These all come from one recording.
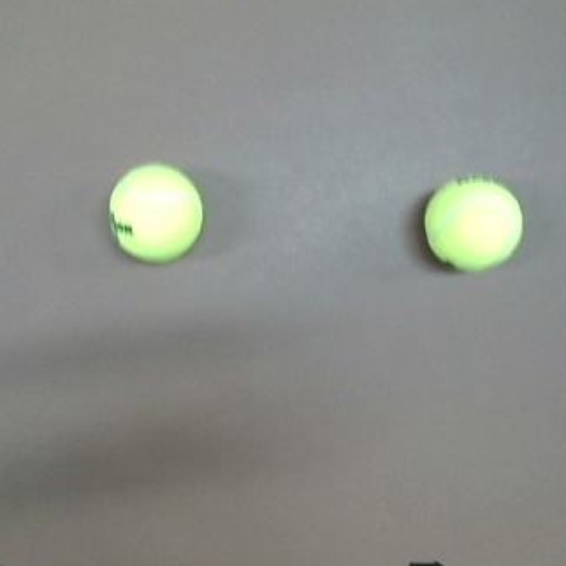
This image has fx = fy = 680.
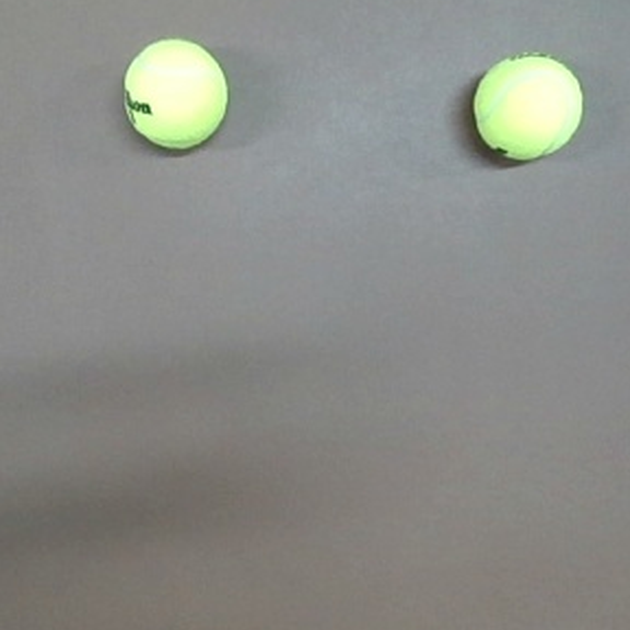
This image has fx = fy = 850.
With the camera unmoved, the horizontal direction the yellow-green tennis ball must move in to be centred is right.
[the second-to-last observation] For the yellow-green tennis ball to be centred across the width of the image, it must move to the right.
